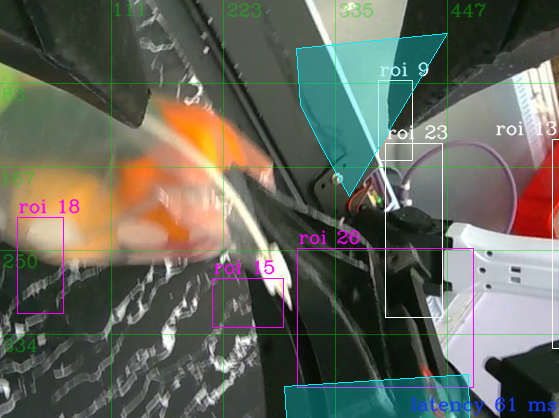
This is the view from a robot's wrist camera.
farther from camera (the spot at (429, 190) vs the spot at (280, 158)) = the spot at (429, 190)
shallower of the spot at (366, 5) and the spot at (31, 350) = the spot at (31, 350)
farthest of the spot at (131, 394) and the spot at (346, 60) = the spot at (346, 60)
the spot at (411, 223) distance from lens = 51.1 cm
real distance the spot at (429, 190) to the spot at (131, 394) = 48.5 cm
